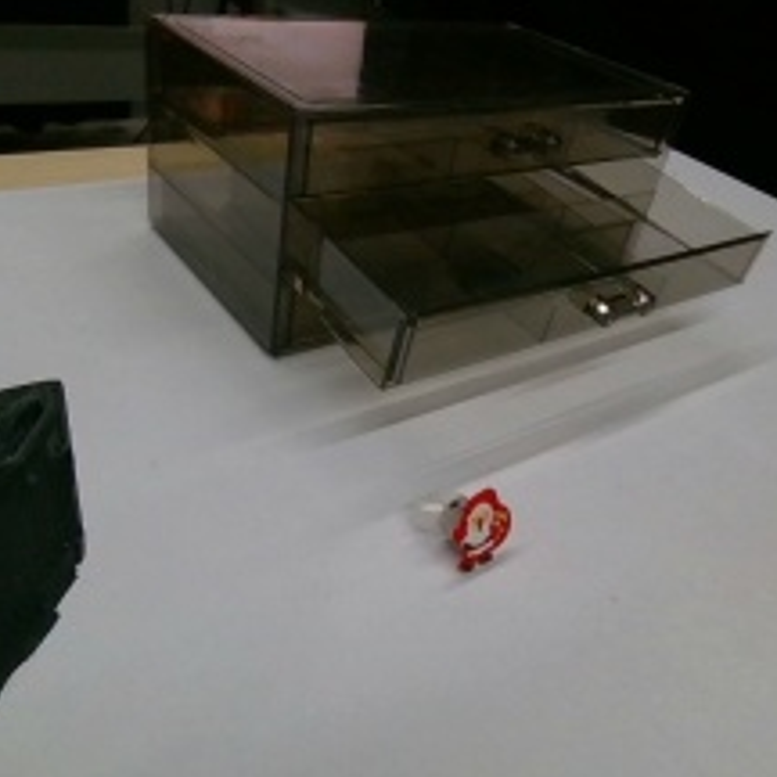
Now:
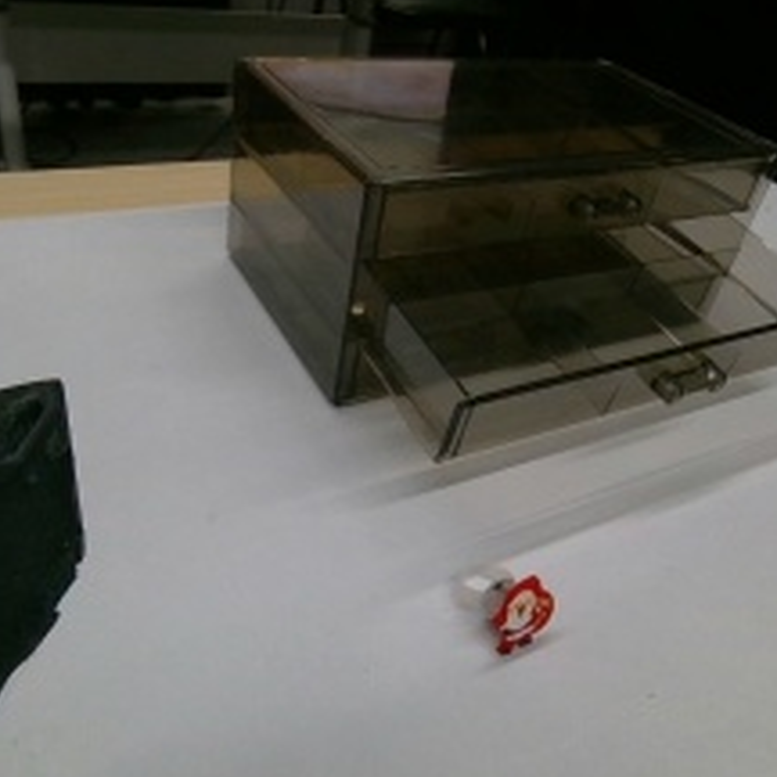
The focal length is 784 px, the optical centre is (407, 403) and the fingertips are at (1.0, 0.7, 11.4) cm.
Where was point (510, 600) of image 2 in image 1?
[468, 513]
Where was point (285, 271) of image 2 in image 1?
[214, 231]
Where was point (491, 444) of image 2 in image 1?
[433, 372]
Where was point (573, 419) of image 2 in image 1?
[513, 346]
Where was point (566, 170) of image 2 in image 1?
[486, 108]
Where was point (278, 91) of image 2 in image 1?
[195, 42]
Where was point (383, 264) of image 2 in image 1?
[312, 200]
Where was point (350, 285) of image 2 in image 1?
[281, 225]
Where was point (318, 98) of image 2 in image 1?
[235, 48]
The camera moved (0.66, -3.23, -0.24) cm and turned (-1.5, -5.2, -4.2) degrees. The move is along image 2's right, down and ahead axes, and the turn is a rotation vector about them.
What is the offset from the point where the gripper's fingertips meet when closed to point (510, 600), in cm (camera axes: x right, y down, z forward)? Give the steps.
Match in image 1: (468, 513)
Lens distortion: small
With the camera's turn undone = (468, 513) rotated by (1.5, 5.2, 4.2) degrees = (532, 500)
Disparity in y = 500 - 600 = -100 px
Pixels from centre = 500 - 403 = 97 px
Depth = (focal length * move down - pixels from centre * move ahead) / disparity = (784 * (-3.23) - 97 * (-0.24)) / (-100) = (-2532.32 - (-23.28)) / (-100) = -2509.04 / (-100) = 25.1 cm
Right of the camera = (x - centre x) * depth / focal length = (510 - 407) * 25.1 / 784 = 3.3 cm
Down from the camera = (y - centre y) * depth / focal length = (600 - 403) * 25.1 / 784 = 6.3 cm
Offset = (right, down, depth) - fingertips = (3.3, 6.3, 25.1) - (1.0, 0.7, 11.4) = (2.3, 5.6, 13.7) cm
Is that point where the fingertips would close? no
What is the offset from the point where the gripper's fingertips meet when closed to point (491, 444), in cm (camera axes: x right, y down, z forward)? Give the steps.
Match in image 1: (433, 372)
Lens distortion: small
With the camera's turn undone = (433, 372) rotated by (1.5, 5.2, 4.2) degrees = (508, 356)
Disparity in y = 356 - 444 = -88 px
Pixels from centre = 356 - 403 = -47 px
Depth = (focal length * move down - pixels from centre * move ahead) / disparity = (784 * (-3.23) - (-47) * (-0.24)) / (-88) = (-2532.32 - 11.28) / (-88) = -2543.6 / (-88) = 28.9 cm
Right of the camera = (x - centre x) * depth / focal length = (491 - 407) * 28.9 / 784 = 3.1 cm
Down from the camera = (y - centre y) * depth / focal length = (444 - 403) * 28.9 / 784 = 1.5 cm
Offset = (right, down, depth) - fingertips = (3.1, 1.5, 28.9) - (1.0, 0.7, 11.4) = (2.1, 0.8, 17.5) cm
Is that point where the fingertips would close? no
